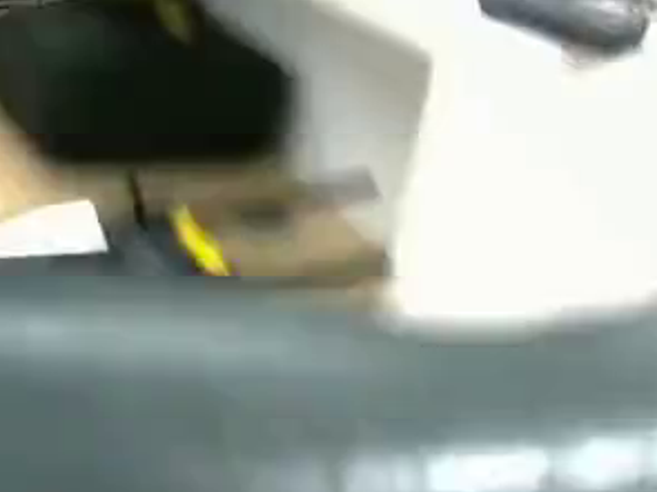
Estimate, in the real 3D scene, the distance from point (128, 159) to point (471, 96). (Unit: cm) I'd say 44.5 cm.
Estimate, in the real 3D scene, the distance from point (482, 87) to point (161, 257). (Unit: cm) I'd say 24.1 cm.
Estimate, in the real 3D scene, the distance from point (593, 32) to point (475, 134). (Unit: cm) I'd say 6.6 cm.
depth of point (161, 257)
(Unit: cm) It's roughly 55.9 cm from the lens.
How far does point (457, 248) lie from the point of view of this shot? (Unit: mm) It's roughly 420 mm from the lens.
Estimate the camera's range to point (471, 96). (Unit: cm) 38.7 cm from the camera.
